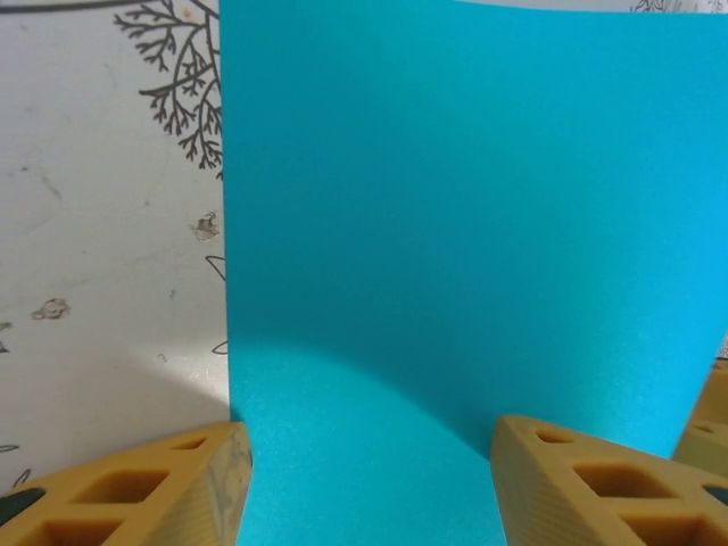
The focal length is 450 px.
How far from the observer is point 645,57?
0.295 feet

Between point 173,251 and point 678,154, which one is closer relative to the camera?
point 173,251

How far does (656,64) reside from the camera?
0.091 metres

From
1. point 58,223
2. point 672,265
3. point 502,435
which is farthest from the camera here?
point 672,265

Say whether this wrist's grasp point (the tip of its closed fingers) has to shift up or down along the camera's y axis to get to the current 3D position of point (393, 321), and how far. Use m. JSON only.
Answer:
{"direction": "up", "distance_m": 0.025}

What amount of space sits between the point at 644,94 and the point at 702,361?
0.073 m

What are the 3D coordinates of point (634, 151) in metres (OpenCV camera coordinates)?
(0.060, -0.026, 0.096)

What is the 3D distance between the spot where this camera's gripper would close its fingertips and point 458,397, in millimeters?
23

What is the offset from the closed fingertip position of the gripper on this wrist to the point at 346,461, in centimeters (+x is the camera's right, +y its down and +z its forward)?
(-0.5, 0.6, 0.4)

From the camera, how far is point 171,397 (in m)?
0.082

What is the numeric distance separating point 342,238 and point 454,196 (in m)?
0.023

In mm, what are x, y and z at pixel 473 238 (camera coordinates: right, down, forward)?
(23, -7, 91)

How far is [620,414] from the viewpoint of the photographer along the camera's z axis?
119 mm

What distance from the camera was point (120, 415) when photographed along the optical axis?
0.078 metres

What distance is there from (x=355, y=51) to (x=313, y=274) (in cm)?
4.0

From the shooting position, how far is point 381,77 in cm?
7.6

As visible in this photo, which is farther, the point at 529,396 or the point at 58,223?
the point at 529,396

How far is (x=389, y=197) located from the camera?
0.084 metres

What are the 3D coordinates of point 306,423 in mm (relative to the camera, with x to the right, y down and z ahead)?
(-11, 31, 93)

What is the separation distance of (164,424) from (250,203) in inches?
1.74

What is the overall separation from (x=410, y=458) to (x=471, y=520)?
0.032 meters

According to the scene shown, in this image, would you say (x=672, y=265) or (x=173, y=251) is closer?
(x=173, y=251)

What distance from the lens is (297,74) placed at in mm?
73

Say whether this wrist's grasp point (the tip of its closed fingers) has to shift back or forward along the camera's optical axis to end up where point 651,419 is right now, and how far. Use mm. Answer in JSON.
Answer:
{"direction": "forward", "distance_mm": 28}

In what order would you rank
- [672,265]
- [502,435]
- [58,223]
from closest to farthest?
1. [58,223]
2. [502,435]
3. [672,265]

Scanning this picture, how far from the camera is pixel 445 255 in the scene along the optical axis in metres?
0.090
